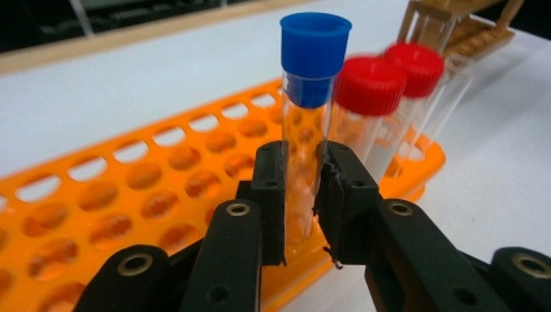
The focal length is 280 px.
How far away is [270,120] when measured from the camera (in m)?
0.185

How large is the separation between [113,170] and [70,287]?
0.193ft

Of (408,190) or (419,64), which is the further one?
(408,190)

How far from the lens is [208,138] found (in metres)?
0.168

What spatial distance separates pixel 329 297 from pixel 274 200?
0.104 metres

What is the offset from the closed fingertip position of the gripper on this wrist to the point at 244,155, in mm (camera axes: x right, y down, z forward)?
(-27, -8, 47)

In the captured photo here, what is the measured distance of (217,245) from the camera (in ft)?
0.198

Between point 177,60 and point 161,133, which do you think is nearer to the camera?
point 161,133

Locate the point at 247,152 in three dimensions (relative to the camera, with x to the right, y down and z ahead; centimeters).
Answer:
(-1.6, -0.2, 16.2)

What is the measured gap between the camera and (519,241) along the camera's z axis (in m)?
0.183

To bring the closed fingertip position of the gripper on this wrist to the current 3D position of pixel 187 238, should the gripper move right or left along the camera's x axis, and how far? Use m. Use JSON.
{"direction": "left", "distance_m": 0.050}

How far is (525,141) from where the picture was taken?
0.252 meters

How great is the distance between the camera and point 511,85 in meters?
0.317

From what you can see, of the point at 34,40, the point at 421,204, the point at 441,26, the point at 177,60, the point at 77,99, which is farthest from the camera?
the point at 34,40

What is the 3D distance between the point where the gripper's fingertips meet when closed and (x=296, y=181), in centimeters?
3.4

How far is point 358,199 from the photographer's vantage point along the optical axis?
75 millimetres

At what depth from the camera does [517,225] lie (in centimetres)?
19.1

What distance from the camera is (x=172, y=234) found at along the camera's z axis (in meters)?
0.128

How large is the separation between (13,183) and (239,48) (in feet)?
0.880

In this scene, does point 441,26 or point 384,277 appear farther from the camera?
point 441,26

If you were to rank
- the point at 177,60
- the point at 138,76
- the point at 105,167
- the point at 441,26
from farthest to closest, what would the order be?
the point at 177,60, the point at 138,76, the point at 441,26, the point at 105,167

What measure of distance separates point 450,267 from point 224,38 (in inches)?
14.64

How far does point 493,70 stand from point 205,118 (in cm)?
35.0

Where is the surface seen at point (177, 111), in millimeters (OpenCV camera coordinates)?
(-91, -42, 261)

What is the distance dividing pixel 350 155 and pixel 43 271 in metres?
0.131

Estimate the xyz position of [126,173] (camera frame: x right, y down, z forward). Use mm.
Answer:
(-78, 9, 147)

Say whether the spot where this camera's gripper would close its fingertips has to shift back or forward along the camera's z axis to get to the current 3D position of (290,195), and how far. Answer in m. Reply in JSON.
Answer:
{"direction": "back", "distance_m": 0.030}
